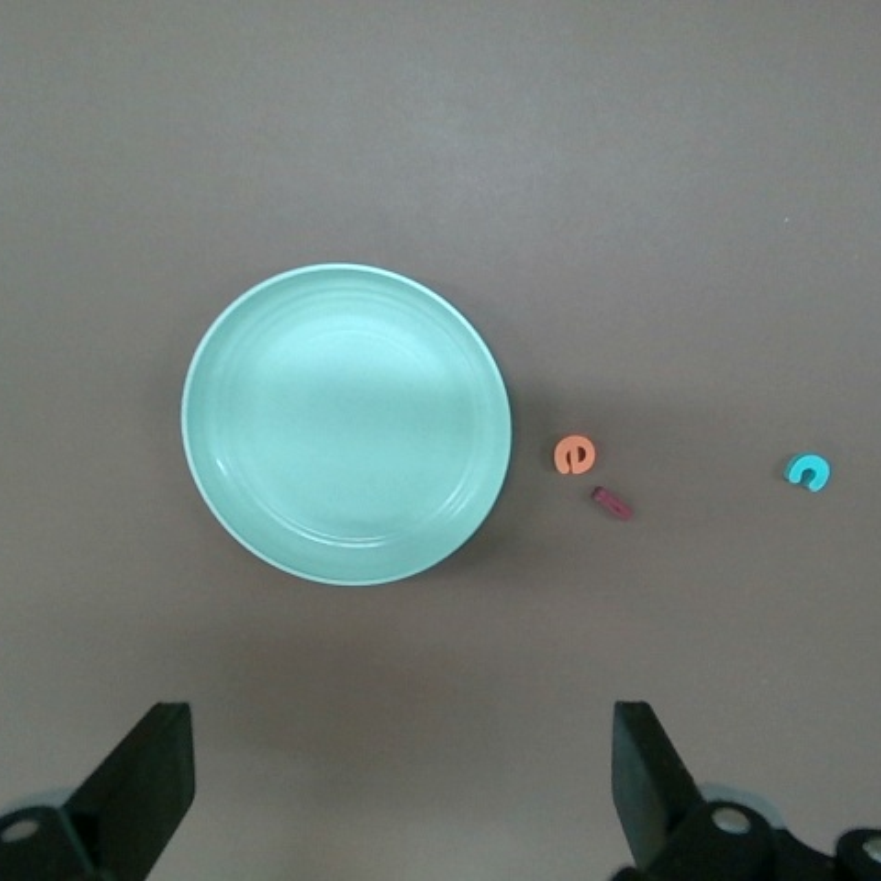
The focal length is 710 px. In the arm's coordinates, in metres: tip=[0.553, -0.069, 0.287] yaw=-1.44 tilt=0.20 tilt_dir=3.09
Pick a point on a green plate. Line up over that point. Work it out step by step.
Green plate: pixel (347, 423)
Spot straight below the gripper: (449, 418)
Offset right in the picture ≈ -0.064 m
Offset up in the picture ≈ -0.002 m
Picture right, in the arm's axes = (cos(yaw), sin(yaw)) = (cos(-1.44), sin(-1.44)) = (0.130, -0.991)
Picture up, in the arm's axes = (-sin(yaw), cos(yaw)) = (0.991, 0.130)
Move = offset right × picture right + offset up × picture up = -0.064 × (0.130, -0.991) + (-0.002) × (0.991, 0.130) = (-0.010, 0.063) m
Goal = tip + move = (0.553, -0.069) + (-0.010, 0.063) = (0.543, -0.006) m
Distance to move = √((-0.010)² + 0.063²) = 0.064 m
Lined up before the move (within 0.02 m)? 0.064 ≥ 0.02, so no
